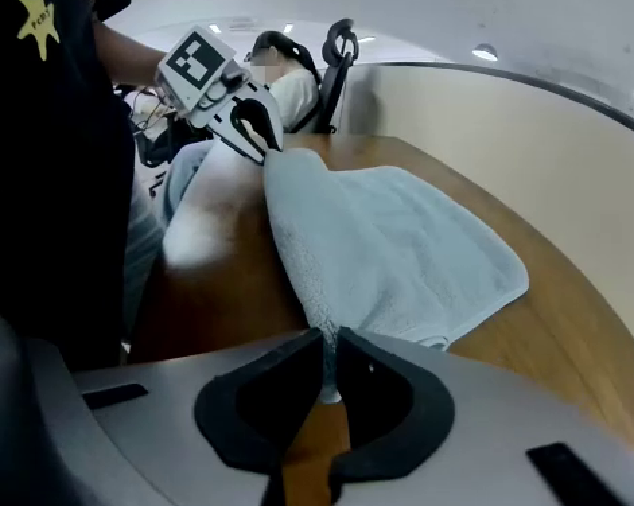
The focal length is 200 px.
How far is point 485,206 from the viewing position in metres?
0.304

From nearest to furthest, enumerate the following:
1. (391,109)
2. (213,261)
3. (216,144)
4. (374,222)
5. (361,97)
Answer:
(213,261), (374,222), (216,144), (391,109), (361,97)

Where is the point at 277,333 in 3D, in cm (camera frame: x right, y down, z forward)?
(-2.9, 5.9, 14.6)

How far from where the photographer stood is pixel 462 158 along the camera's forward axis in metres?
0.393

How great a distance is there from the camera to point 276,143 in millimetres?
266

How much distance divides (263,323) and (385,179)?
11.10 inches

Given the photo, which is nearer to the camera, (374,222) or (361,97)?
(374,222)

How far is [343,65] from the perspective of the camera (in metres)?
0.551

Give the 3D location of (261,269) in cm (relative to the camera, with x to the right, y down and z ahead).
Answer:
(-5.1, 1.6, 18.7)

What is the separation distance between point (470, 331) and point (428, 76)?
2.126 ft

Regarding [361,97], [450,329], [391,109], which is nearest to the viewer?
[450,329]

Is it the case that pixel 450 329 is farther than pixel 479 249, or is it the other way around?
pixel 479 249

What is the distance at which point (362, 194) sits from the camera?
0.893 ft

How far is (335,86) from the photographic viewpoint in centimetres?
60.0

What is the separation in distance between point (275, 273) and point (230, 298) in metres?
0.044

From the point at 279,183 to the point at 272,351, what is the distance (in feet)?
0.577

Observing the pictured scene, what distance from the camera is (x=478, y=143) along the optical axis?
340mm

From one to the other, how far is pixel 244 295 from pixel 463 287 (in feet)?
0.644

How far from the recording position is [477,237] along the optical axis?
20.5cm

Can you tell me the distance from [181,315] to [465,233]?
1.003ft

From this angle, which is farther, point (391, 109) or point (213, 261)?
point (391, 109)

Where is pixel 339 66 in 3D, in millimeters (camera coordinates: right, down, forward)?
(74, -674, 558)

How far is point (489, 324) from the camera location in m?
0.147
